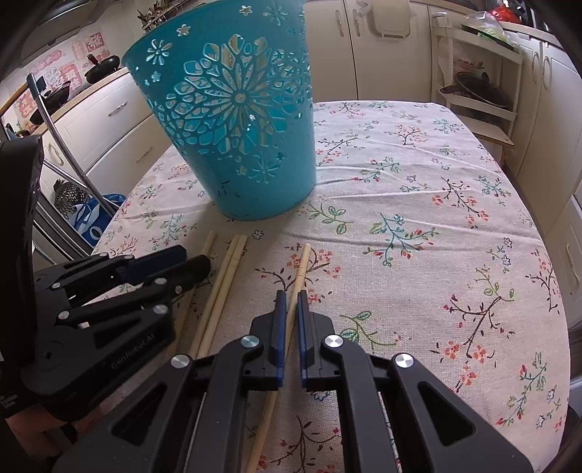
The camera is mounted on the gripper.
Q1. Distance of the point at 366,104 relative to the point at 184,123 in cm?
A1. 29.3 centimeters

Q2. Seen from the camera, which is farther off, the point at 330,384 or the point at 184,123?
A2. The point at 184,123

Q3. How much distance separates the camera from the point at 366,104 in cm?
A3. 28.6 centimeters

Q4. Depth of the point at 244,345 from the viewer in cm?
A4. 7.6 centimeters

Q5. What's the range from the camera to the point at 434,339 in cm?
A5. 9.6 centimeters

